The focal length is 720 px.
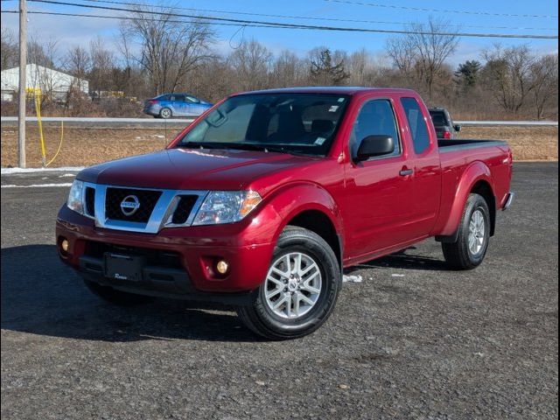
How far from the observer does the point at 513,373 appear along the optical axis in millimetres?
4293

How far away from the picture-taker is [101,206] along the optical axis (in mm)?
4703

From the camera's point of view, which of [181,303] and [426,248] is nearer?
[181,303]

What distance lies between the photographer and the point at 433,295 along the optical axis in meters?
6.12

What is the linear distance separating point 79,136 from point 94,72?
14967 millimetres

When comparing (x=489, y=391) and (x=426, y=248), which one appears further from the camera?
(x=426, y=248)

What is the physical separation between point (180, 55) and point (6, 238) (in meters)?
26.3

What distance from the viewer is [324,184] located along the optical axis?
508 cm

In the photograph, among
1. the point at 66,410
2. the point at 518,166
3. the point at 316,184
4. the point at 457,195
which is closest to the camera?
the point at 66,410

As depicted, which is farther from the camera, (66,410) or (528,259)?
(528,259)

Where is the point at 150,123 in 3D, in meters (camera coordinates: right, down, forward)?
(-5.04, -3.35, 27.81)

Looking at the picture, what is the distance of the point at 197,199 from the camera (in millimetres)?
4457

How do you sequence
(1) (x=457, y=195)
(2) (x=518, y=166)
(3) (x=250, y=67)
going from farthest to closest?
(3) (x=250, y=67) > (2) (x=518, y=166) > (1) (x=457, y=195)

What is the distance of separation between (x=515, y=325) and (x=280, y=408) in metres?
2.40

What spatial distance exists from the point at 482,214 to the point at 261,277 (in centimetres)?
359

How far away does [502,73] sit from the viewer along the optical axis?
54719 millimetres

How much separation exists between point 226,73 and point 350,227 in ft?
86.7

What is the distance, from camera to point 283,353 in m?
4.51

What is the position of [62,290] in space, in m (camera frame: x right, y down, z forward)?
(-1.78, 0.66, 5.87)

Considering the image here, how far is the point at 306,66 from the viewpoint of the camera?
26906mm

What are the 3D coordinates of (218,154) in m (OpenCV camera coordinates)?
(-0.46, -0.41, 5.30)

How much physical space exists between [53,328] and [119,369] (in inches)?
37.1

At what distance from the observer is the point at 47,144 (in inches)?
893
